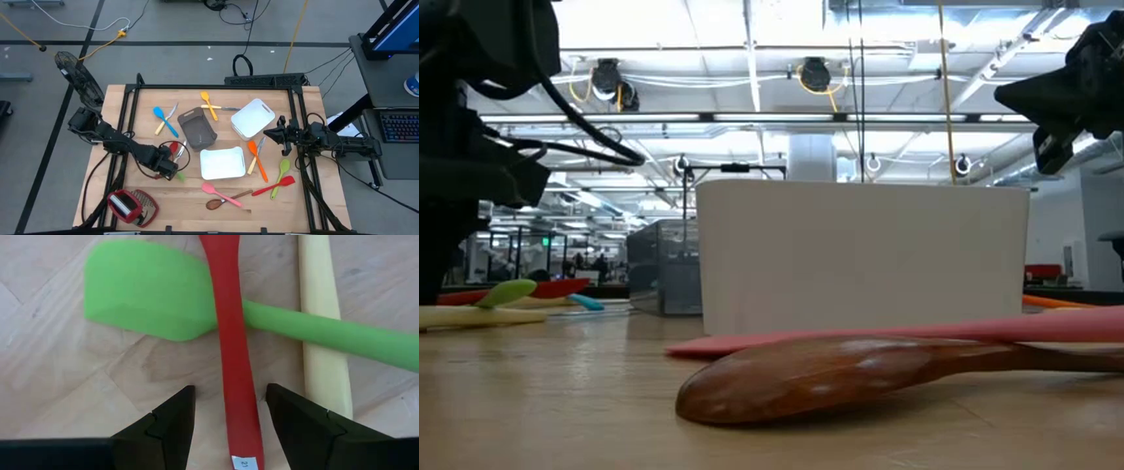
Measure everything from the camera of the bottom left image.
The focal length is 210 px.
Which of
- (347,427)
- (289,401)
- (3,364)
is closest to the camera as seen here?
(347,427)

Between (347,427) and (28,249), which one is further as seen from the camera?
(28,249)

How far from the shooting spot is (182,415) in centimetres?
7.8

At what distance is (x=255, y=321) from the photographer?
0.283ft

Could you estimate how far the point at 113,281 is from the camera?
9.3cm

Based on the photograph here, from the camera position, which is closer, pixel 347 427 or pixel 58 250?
pixel 347 427

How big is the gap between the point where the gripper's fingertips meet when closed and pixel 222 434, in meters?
0.02

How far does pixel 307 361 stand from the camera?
88 millimetres

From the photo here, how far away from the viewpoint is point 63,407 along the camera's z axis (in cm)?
11.2

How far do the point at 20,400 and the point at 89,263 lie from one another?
8.3cm

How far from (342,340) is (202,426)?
0.08m

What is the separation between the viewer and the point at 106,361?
4.05 inches

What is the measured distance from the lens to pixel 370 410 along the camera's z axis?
0.333 feet

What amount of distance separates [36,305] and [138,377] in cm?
5.6

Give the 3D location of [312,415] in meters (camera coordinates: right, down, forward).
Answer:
(0.034, 0.020, 0.070)

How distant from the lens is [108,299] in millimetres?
96

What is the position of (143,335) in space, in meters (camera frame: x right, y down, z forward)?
(-0.031, -0.009, 0.099)

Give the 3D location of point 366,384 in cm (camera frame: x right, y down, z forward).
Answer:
(7.1, 1.3, 9.5)

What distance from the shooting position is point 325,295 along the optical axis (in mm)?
81

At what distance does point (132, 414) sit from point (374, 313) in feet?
0.41

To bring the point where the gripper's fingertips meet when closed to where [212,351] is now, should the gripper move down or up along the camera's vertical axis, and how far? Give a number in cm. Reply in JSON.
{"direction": "up", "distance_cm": 2.1}

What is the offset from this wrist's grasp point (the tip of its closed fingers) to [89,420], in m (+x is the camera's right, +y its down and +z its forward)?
(-0.076, 0.016, 0.004)

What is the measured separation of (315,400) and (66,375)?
4.65 inches

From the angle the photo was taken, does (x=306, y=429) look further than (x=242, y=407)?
No

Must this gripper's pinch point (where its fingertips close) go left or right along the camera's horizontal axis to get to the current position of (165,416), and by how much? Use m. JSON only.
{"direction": "left", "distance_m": 0.025}

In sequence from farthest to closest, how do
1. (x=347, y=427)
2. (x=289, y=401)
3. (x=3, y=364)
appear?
(x=3, y=364)
(x=289, y=401)
(x=347, y=427)

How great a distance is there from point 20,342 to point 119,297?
0.06 meters
